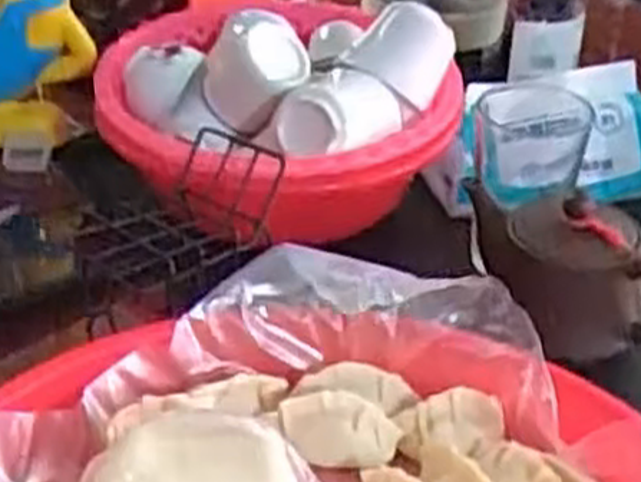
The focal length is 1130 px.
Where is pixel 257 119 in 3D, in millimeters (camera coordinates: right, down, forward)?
(-39, -74, 695)

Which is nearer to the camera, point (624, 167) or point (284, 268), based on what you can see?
point (284, 268)

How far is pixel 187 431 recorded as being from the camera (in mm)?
441

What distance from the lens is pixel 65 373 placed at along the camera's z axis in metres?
0.514

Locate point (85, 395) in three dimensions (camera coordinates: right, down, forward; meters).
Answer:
(-0.109, 0.071, 0.520)

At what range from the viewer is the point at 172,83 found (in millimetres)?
742

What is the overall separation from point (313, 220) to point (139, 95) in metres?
0.180

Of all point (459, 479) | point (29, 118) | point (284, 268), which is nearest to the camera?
point (459, 479)

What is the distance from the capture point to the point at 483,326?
0.549 metres

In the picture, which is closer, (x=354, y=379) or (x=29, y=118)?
(x=354, y=379)

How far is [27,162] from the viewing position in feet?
2.545

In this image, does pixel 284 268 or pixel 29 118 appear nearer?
pixel 284 268

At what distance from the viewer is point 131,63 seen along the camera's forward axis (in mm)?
742

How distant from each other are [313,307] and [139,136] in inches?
7.01

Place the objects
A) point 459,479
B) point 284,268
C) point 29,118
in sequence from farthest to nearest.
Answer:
point 29,118 > point 284,268 > point 459,479

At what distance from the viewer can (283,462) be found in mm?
423

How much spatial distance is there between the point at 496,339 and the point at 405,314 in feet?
0.152

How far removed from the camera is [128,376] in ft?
1.757

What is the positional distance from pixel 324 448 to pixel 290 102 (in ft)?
0.694

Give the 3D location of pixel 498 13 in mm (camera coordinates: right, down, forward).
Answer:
(143, -183, 918)

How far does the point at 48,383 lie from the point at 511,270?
0.829 feet

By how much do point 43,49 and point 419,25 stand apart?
0.821ft

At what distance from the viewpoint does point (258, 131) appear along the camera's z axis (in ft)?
2.283
